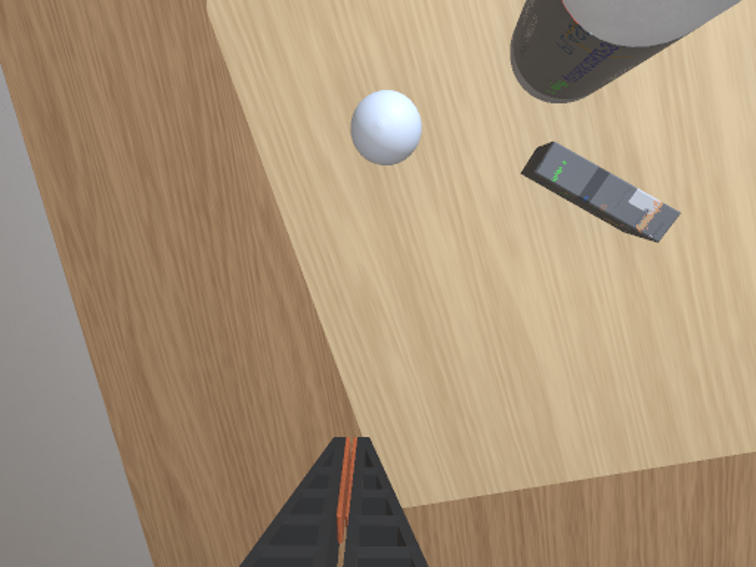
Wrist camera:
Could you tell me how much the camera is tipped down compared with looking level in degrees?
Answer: 73
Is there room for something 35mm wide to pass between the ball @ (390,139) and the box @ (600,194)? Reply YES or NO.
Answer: YES
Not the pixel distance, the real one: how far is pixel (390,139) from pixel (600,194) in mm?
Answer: 107
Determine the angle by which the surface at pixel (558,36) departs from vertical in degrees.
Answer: 0
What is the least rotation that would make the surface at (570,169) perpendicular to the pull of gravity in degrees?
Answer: 0
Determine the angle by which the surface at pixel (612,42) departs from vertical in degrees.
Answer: 0
